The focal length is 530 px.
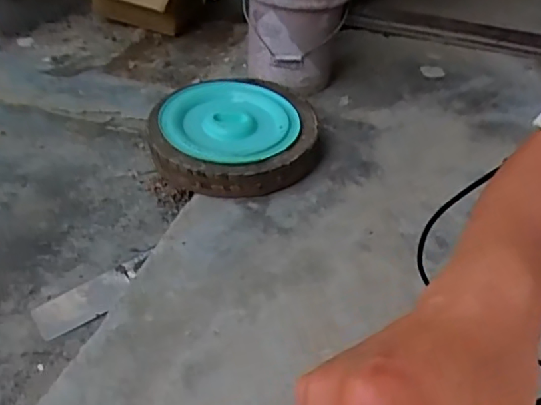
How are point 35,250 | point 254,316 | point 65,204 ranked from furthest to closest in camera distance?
point 65,204, point 35,250, point 254,316

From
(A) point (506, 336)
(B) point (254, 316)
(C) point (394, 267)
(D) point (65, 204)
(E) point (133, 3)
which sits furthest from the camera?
(E) point (133, 3)

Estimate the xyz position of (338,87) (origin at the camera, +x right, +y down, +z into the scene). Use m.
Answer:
(0.218, -0.366, 1.683)

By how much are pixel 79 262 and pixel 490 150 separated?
109.7 centimetres

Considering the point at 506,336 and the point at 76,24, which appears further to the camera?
the point at 76,24

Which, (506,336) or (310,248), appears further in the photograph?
(310,248)

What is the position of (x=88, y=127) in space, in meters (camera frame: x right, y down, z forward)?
(-0.518, -0.213, 1.500)

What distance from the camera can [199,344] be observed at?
0.927m

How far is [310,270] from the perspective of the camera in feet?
3.552

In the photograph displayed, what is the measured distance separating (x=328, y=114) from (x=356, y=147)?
0.500ft

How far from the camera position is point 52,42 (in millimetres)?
1808

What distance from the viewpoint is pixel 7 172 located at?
56.78 inches

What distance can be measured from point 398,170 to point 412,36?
37.78 inches

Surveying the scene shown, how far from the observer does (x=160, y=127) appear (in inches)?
50.48

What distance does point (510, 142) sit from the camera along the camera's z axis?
1.489 m

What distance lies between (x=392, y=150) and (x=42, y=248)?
0.924 m

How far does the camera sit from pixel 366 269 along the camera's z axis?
1.096 m

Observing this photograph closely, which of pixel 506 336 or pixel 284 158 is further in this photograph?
pixel 284 158

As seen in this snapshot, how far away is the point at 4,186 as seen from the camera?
1.407 metres

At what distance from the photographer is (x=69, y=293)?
110.8cm

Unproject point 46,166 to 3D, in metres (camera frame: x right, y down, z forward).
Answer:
(-0.627, -0.102, 1.477)

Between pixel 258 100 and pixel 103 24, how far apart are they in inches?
35.23

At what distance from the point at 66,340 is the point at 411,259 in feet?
2.336
